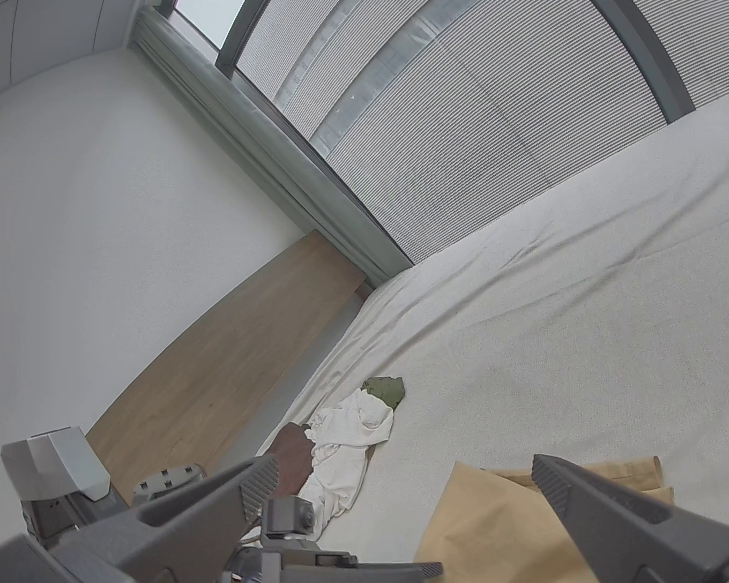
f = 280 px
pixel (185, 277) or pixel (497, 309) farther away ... pixel (185, 277)
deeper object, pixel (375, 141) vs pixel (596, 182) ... pixel (375, 141)
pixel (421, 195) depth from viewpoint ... 1.241 metres
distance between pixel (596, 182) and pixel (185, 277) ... 1.471 metres
